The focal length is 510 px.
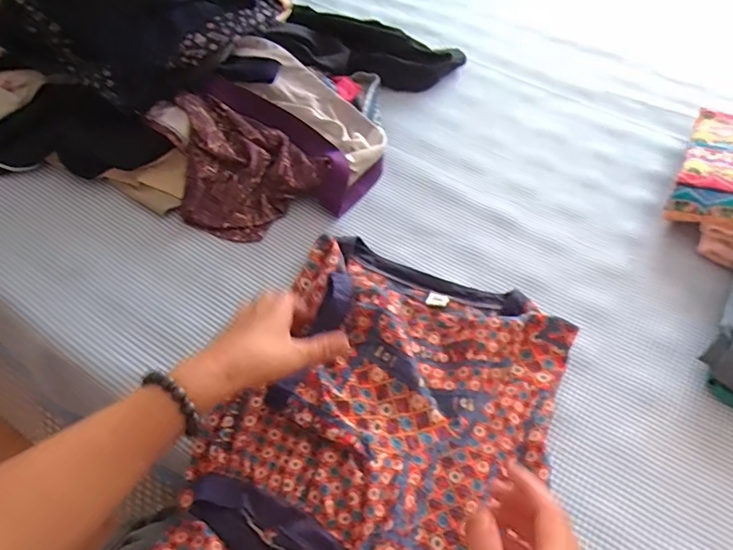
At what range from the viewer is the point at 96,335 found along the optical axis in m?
0.515

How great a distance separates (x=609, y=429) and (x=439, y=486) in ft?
0.565

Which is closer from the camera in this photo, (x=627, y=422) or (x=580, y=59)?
(x=627, y=422)

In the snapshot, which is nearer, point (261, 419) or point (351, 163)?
point (261, 419)

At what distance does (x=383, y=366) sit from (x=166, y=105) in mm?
386

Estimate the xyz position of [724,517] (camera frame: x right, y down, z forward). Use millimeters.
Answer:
(294, 200, 454)

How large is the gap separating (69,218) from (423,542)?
53.8 cm

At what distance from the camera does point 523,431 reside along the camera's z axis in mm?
468

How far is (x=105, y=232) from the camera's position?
2.003 feet

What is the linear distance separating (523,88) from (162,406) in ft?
2.385

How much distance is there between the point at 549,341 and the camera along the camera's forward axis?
0.525 metres

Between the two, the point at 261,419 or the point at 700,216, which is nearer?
the point at 261,419

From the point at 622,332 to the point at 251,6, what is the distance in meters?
0.562

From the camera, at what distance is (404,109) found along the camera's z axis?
735mm

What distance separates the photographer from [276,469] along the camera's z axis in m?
0.426

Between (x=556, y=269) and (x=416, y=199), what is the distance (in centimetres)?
18.2

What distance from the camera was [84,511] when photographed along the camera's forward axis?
0.322 meters

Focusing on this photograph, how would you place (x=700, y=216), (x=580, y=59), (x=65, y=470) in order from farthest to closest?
(x=580, y=59) > (x=700, y=216) > (x=65, y=470)

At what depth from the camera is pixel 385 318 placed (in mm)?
492

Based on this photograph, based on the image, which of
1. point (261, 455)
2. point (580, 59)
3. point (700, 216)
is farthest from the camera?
point (580, 59)

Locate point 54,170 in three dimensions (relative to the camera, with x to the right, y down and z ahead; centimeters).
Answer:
(-37.8, -12.7, 58.9)

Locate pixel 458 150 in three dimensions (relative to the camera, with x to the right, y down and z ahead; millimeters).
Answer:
(122, -167, 705)

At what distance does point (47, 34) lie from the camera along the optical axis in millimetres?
519
